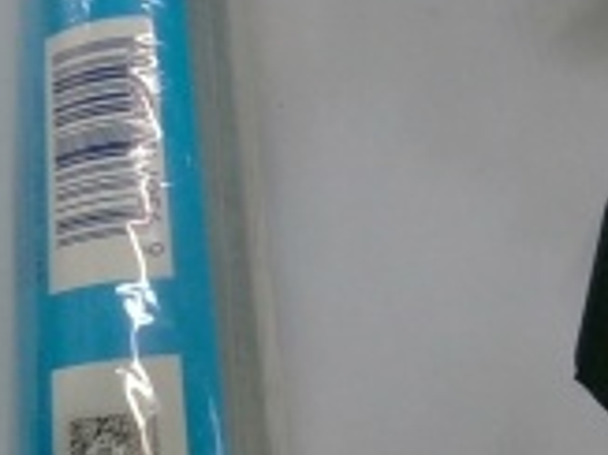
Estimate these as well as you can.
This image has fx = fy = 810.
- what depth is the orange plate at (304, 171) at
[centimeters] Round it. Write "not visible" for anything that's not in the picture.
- not visible
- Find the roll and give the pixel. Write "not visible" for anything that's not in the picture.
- (121, 274)
